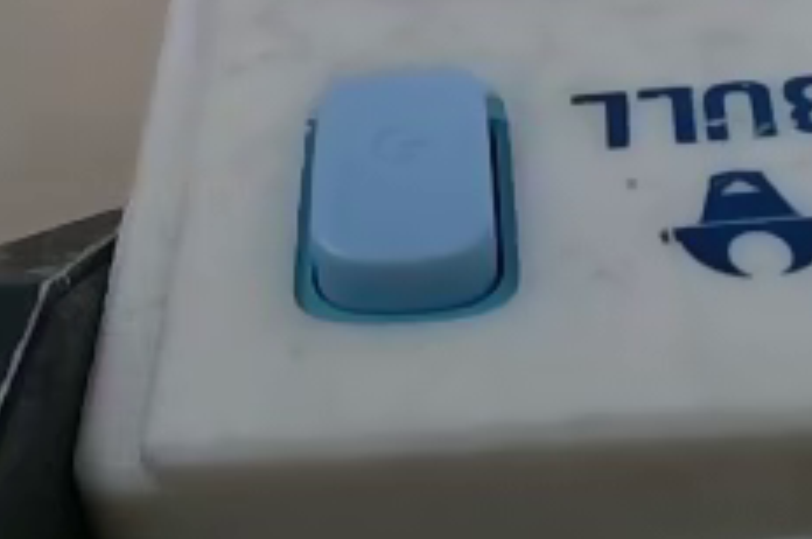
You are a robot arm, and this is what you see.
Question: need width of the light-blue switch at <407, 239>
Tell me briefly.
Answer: Best guess: 0.4 inches.

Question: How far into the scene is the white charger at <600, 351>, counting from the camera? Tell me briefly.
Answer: Its depth is about 2.8 inches.

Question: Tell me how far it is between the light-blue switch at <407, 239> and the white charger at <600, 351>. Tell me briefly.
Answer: It comes to 0.5 inches.

